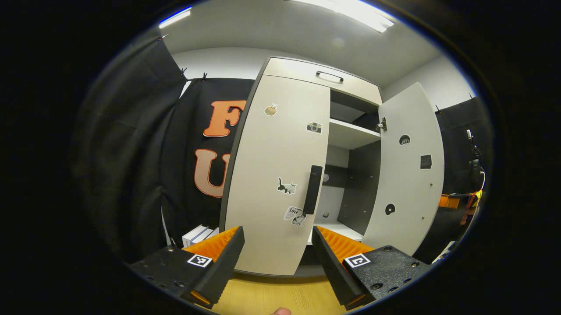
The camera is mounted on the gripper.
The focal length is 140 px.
the sticker seen at column 292, row 213 z distance from camera:
37.2cm.
range to point column 265, row 240:
36.2cm.
farther from viewpoint point column 263, row 157 vs point column 227, row 245:
Point column 263, row 157.
point column 219, row 91 z-depth:
84.7cm.
point column 192, row 70 distance from viewpoint:
87.2cm.
Euclidean distance point column 280, row 113 to the sticker seen at column 292, row 213:
33.6cm.
real distance point column 219, row 91 to point column 227, row 245:
107.6cm.
depth to point column 280, row 113:
40.4cm.
